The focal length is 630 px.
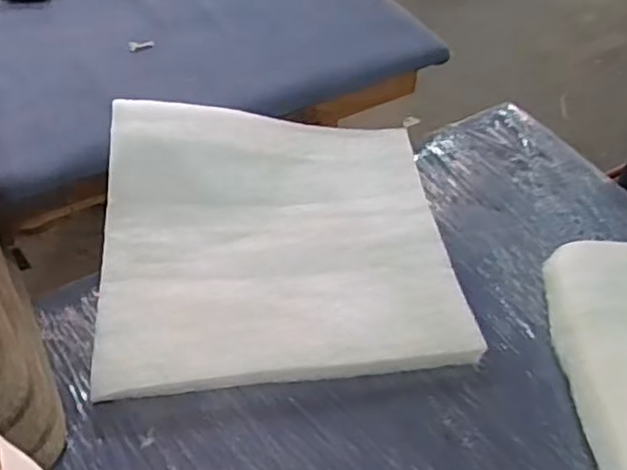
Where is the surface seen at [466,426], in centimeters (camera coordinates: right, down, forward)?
(21.5, 26.9, 87.5)

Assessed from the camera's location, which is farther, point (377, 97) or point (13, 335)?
point (377, 97)

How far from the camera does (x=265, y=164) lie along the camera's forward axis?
1.099 meters

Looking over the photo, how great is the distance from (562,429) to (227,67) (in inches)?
33.91

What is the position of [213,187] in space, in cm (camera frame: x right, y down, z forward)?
(-16.9, -8.0, 107.2)

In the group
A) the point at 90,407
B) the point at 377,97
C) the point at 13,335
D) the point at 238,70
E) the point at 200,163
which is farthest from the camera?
the point at 377,97

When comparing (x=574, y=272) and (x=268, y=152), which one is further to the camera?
(x=268, y=152)

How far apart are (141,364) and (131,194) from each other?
0.947 feet

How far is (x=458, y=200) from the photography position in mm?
1194

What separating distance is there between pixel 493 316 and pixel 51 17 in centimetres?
108.3

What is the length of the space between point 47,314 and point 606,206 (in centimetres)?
101.8

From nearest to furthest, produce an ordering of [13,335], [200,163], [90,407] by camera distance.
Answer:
[13,335]
[90,407]
[200,163]

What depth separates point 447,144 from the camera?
4.264 feet

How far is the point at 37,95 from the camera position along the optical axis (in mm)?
1175

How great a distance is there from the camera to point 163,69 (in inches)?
48.43

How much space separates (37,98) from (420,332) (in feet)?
2.653

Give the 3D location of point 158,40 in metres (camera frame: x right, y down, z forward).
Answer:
(-0.309, -0.388, 1.272)

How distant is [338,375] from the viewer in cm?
91.1

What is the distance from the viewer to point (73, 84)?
120.1 cm

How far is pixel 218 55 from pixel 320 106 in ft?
0.726

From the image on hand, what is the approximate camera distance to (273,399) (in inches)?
35.42

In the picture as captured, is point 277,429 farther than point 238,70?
No

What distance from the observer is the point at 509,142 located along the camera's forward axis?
130.4cm
